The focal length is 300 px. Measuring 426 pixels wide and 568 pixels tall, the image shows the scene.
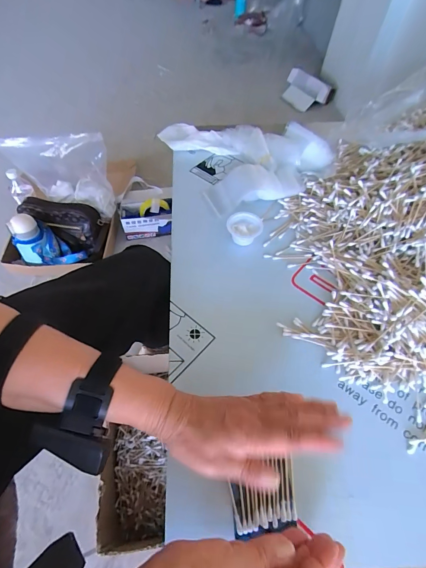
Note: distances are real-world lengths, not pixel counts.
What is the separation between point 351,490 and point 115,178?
1293mm

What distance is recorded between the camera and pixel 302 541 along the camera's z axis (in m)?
0.27

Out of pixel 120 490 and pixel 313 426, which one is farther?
pixel 120 490

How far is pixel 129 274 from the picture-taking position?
414 mm

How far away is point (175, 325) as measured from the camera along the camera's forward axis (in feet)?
1.32

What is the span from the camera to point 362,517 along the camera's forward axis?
0.29m

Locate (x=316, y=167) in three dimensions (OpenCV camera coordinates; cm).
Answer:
(19.0, -21.4, 56.4)

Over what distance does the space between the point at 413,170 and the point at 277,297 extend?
26.0 cm

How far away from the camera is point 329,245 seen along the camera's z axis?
0.45 metres

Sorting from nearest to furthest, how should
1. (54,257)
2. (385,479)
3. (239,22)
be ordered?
(385,479), (54,257), (239,22)

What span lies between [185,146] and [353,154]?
31.6cm

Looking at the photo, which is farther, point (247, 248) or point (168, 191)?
point (168, 191)

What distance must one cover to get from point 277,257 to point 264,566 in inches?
13.91

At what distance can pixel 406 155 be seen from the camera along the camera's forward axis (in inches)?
19.51

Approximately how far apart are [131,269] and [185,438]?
0.790 feet

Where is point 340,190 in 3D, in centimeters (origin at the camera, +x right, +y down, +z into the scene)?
(20.5, -15.1, 49.5)

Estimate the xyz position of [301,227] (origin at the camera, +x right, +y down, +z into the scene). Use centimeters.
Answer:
(14.1, -9.1, 49.0)

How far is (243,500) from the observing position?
0.30m

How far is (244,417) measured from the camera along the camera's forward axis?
26.7cm

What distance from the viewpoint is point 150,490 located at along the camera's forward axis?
0.62 meters

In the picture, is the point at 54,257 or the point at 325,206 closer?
the point at 325,206

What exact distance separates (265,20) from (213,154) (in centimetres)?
211.6

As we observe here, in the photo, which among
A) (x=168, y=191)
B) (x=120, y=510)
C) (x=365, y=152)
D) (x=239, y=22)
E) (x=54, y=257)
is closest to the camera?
(x=365, y=152)
